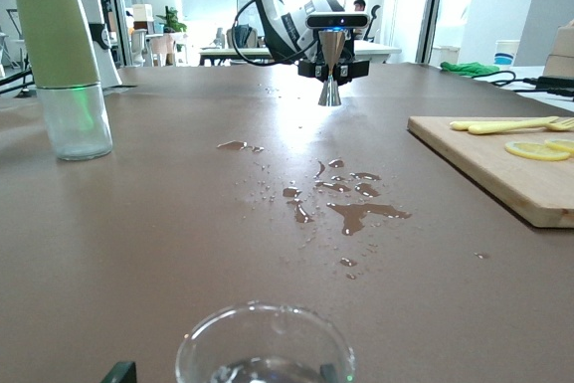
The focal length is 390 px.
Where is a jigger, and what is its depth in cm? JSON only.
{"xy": [331, 40], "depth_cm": 64.1}
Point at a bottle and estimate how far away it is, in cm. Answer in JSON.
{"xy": [55, 31], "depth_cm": 40.4}
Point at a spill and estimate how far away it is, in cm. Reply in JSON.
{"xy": [353, 212], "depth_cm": 32.4}
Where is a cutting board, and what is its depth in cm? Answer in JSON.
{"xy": [535, 187], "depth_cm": 31.9}
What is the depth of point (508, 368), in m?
0.176
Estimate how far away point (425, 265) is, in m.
0.253
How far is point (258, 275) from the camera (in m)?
0.246
